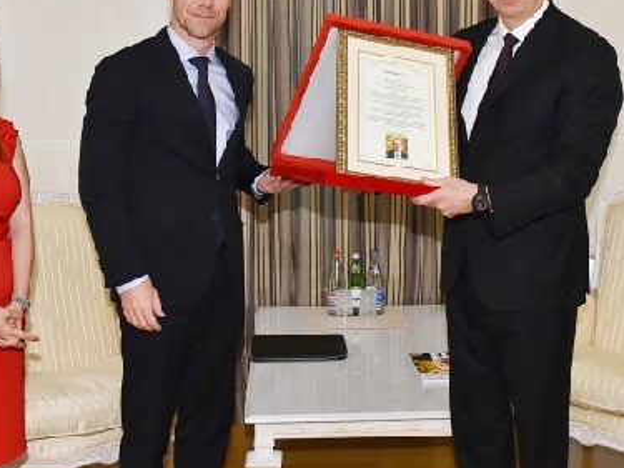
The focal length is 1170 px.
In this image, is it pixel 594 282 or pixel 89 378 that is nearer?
pixel 89 378

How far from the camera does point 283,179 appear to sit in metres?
3.59

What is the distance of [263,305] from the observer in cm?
515

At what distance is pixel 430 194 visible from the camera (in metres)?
3.12

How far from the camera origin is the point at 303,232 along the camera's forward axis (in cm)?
512

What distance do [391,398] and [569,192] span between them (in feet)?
3.24

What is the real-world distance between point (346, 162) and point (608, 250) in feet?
6.56

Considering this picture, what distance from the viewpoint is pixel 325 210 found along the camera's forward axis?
5107 millimetres

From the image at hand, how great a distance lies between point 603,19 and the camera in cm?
526

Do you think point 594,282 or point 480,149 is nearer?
point 480,149

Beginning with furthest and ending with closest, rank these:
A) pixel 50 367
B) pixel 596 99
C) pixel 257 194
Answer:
pixel 50 367 → pixel 257 194 → pixel 596 99

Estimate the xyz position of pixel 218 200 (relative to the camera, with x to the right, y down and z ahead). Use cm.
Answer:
(-27, -10, 334)

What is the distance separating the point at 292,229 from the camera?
5114mm

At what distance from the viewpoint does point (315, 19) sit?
4996 mm

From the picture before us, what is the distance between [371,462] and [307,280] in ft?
2.93

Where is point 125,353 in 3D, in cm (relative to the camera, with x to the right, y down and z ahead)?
(-53, 34, 335)

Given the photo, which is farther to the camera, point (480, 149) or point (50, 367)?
point (50, 367)

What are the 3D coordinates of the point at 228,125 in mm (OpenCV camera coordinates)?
(-246, -320, 3447)

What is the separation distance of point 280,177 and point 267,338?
3.18ft

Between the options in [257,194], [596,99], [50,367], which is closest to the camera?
[596,99]

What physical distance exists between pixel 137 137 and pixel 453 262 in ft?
3.15

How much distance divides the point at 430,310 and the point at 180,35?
6.73 ft

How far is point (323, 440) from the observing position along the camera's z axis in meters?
4.89
